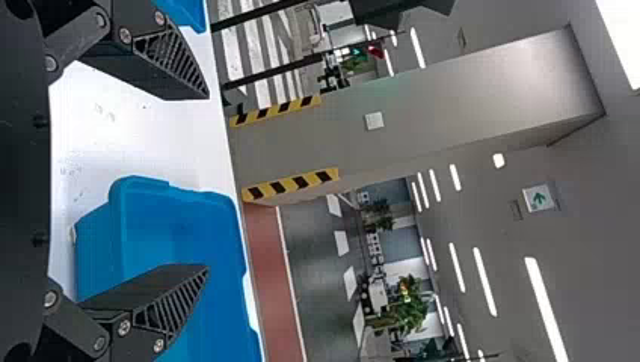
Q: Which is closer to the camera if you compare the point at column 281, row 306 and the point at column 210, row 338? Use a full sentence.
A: In the comparison between the point at column 281, row 306 and the point at column 210, row 338, the closer to the camera is the point at column 210, row 338.
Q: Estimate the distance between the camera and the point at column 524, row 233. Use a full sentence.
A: The distance between the lens and the point at column 524, row 233 is 3.98 metres.
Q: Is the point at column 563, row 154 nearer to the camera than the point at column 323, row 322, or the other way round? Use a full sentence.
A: Of the point at column 323, row 322 and the point at column 563, row 154, nearest the camera position is the point at column 563, row 154.
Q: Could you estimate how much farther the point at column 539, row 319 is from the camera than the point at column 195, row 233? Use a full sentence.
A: The point at column 539, row 319 sits deeper in the scene than the point at column 195, row 233, by 3.71 metres.
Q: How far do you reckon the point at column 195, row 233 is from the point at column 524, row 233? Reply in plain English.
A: Straight-line distance, the point at column 195, row 233 to the point at column 524, row 233: 4.41 metres.
